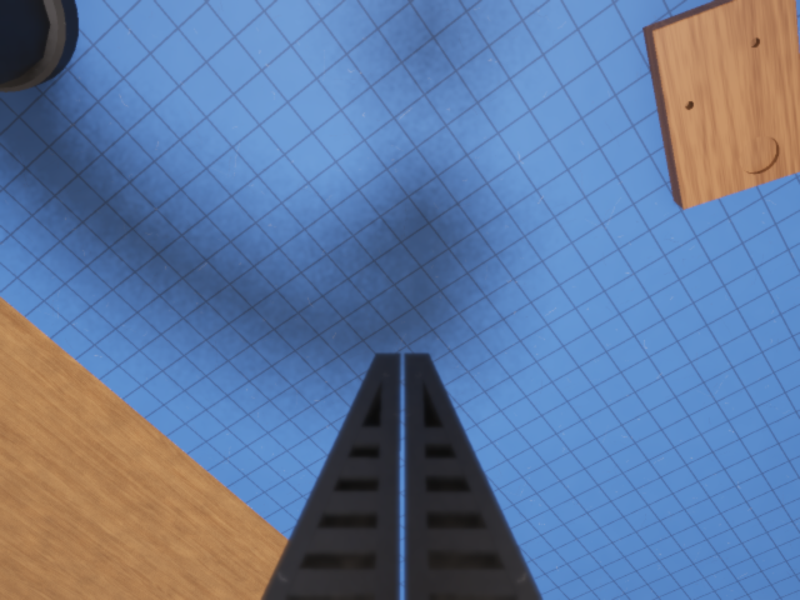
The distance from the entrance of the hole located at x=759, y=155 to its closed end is 4 mm.
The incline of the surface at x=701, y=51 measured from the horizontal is 0°.
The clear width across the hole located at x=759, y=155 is 24 mm.
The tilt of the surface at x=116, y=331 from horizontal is 0°.
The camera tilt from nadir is 29°.
